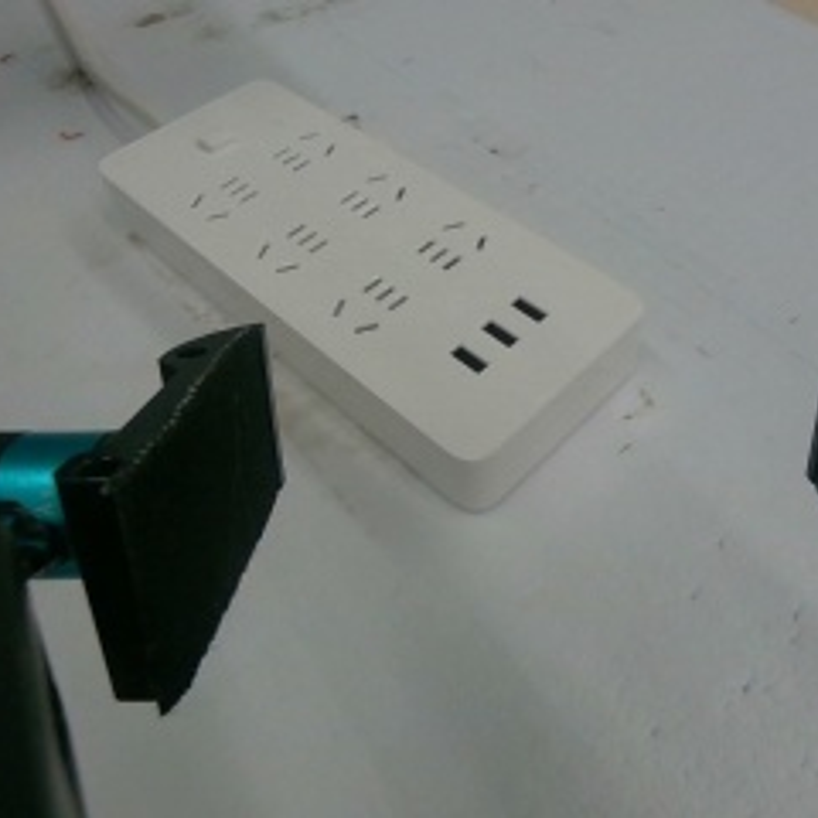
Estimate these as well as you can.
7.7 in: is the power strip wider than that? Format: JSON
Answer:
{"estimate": false}
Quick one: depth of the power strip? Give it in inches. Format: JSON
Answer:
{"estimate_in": 9.5}
